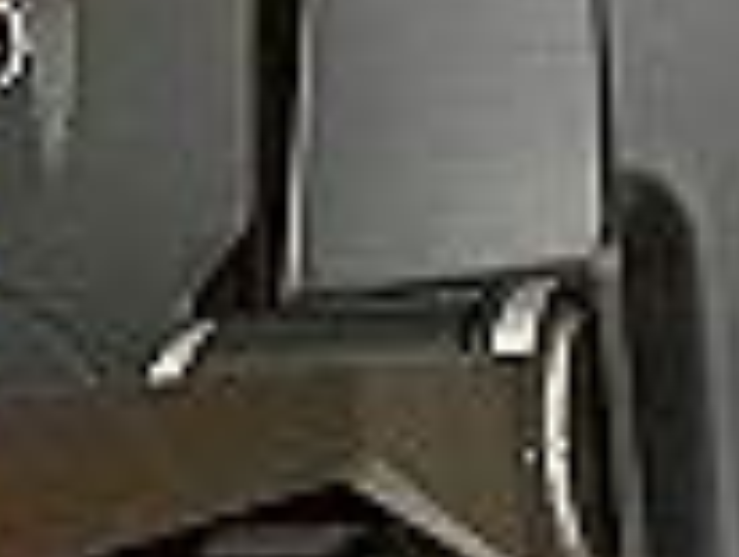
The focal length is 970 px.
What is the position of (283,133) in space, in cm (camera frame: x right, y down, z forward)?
(-4.3, -7.7, 53.6)

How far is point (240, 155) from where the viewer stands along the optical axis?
1.719 feet

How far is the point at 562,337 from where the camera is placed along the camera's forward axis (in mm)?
335

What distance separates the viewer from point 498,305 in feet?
1.130

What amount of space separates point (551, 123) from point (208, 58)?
0.634ft

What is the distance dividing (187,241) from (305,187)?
0.067 meters

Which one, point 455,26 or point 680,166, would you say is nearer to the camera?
point 680,166

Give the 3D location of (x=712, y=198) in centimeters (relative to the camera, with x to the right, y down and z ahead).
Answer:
(14.2, -3.4, 38.8)

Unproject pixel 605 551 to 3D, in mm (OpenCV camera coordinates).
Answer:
(87, 102, 347)

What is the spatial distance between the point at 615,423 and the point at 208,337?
16.1cm

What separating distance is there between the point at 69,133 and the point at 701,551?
16.30 inches

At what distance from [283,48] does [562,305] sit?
0.268 meters

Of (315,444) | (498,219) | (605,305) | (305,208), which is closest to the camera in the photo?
(315,444)

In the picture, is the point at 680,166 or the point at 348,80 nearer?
the point at 680,166

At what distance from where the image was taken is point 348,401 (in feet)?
0.813

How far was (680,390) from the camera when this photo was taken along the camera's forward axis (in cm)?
37.9

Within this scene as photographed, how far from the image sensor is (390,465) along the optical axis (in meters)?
0.258

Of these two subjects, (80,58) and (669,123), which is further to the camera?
(80,58)

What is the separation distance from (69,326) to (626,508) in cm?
33.0

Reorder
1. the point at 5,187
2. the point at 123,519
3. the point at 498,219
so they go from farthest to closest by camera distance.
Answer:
1. the point at 5,187
2. the point at 498,219
3. the point at 123,519

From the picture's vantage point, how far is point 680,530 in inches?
14.55

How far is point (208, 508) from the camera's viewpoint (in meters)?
0.202

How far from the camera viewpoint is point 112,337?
1.800 ft
